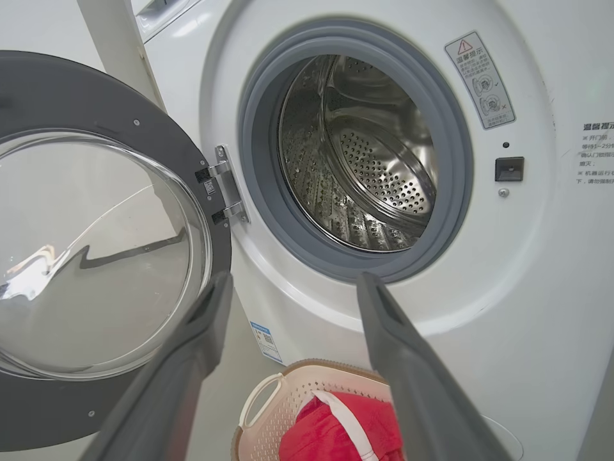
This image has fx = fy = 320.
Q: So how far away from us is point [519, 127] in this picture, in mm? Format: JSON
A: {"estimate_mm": 271}
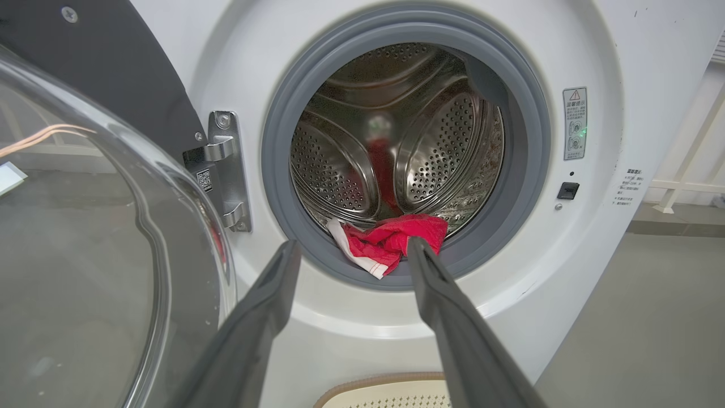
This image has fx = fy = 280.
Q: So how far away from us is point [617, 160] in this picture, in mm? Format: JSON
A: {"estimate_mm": 297}
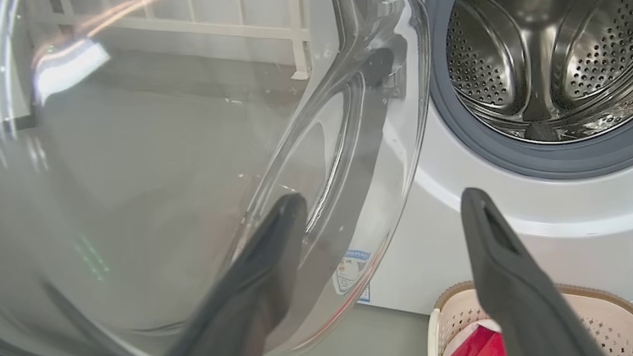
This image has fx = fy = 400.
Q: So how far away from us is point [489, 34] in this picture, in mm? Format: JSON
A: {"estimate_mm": 669}
